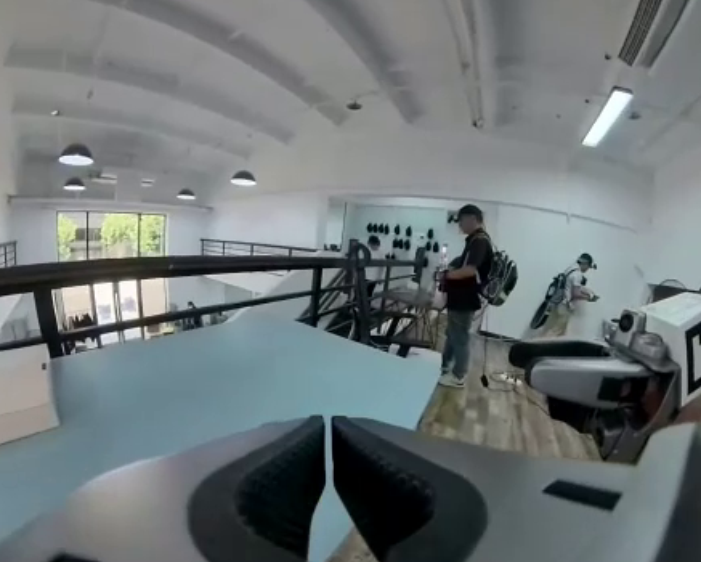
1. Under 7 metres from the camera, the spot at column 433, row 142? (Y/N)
Y
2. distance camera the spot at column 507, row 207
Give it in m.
3.485 metres or so.
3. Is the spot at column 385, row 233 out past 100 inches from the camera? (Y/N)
Y
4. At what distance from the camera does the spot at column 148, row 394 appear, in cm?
Approximately 39.2 centimetres.
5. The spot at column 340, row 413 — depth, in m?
0.487 metres, roughly.
